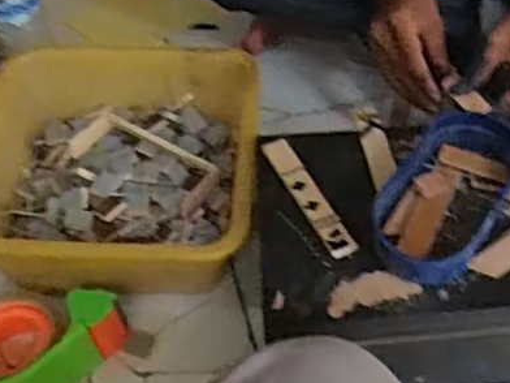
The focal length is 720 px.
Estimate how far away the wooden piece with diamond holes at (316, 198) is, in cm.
62.2
